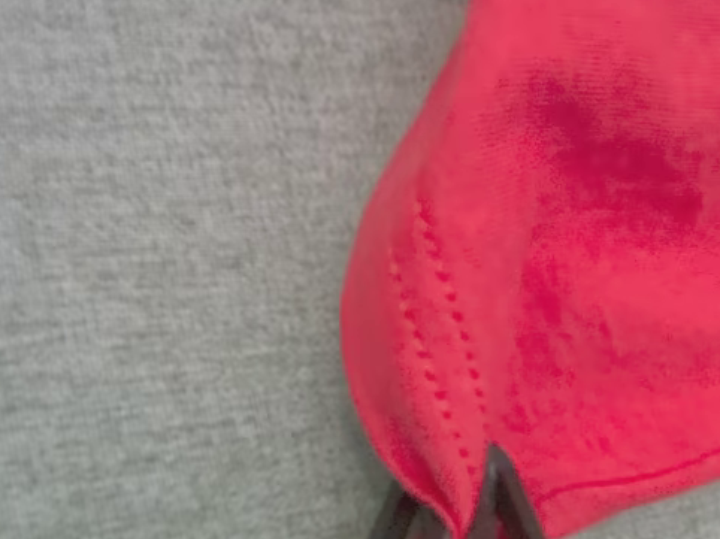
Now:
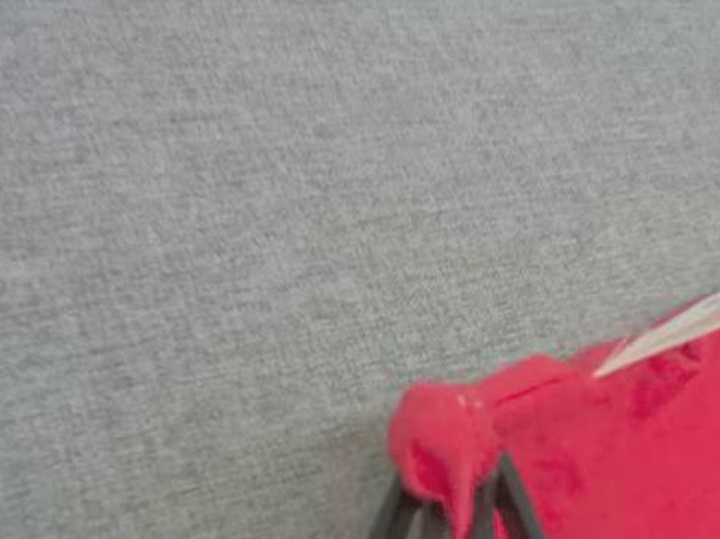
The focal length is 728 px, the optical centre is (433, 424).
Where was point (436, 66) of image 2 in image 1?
out of view
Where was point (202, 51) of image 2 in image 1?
out of view
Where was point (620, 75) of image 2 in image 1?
out of view
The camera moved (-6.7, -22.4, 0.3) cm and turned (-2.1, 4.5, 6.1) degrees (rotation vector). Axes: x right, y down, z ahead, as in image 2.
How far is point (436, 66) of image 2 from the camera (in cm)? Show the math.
Same point in image 1: out of view, so can't triangulate
Depth ≈ 16.4 cm
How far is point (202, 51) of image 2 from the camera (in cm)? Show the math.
Same point in image 1: out of view, so can't triangulate
Depth ≈ 14.4 cm
